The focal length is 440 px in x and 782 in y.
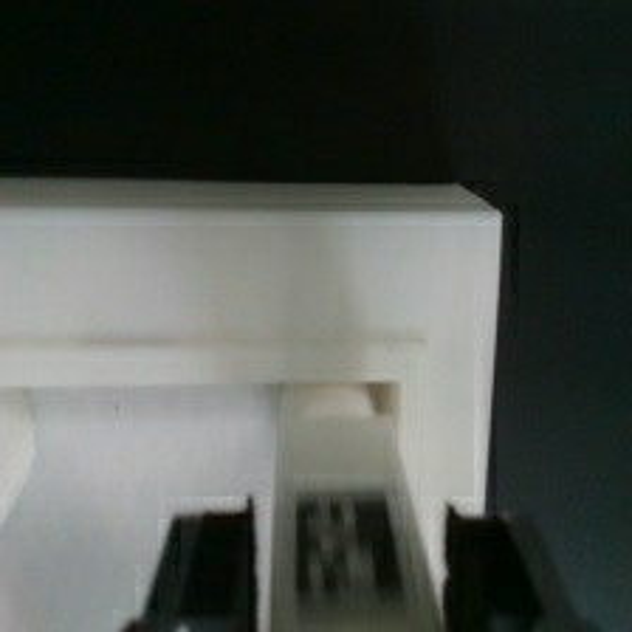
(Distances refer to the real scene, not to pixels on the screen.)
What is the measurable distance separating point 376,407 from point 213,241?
0.185 ft

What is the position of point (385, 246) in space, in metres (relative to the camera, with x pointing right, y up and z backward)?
(0.018, 0.010, -0.123)

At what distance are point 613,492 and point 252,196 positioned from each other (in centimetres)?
15.2

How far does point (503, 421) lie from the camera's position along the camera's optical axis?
16.5 cm

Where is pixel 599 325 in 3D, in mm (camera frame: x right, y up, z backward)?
(101, -3, -161)

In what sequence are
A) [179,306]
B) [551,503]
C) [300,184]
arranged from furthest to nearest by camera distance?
[551,503] → [300,184] → [179,306]

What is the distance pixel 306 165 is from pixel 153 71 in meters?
0.050

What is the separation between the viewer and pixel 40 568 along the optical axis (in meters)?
0.162

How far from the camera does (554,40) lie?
0.144m

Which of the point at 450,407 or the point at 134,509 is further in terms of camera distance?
the point at 134,509

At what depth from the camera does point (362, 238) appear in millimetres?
122

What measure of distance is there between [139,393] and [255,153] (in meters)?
0.061

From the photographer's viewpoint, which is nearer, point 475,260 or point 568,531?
point 475,260

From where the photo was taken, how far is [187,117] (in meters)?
0.141

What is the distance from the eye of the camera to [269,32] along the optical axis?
13.9 cm

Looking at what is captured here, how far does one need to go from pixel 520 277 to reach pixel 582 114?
36mm

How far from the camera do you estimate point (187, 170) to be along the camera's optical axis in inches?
5.66

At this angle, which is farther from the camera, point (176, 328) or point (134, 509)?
point (134, 509)

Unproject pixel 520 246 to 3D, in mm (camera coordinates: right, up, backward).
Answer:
(69, 13, -155)

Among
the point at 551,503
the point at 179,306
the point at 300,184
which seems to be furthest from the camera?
the point at 551,503

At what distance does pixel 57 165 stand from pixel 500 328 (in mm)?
151

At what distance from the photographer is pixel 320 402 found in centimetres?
13.1

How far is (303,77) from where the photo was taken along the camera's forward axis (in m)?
0.141
